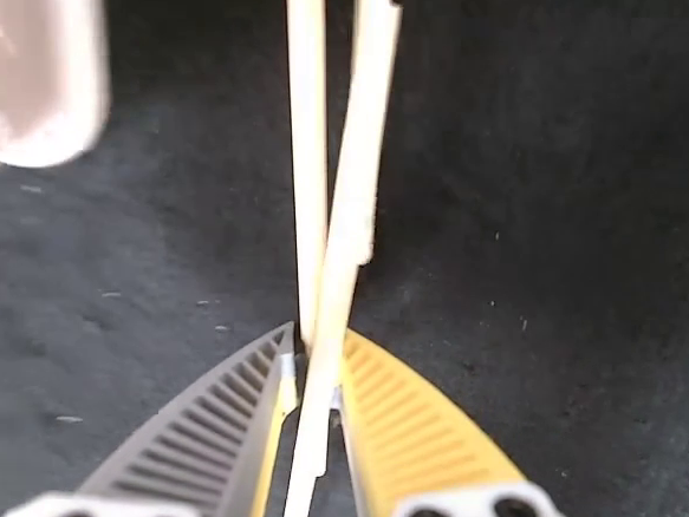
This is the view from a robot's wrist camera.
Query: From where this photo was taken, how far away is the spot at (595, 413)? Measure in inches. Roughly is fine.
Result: About 6 in from the camera.
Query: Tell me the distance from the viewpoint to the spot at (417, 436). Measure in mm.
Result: Looks like 93 mm.
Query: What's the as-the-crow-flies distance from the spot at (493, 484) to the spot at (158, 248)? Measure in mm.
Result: Approximately 88 mm.
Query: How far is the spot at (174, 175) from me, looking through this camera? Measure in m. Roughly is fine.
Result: Its depth is about 0.12 m.
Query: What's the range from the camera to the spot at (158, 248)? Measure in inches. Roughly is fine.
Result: Close to 5 in.
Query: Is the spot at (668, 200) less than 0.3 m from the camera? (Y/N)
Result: Y.
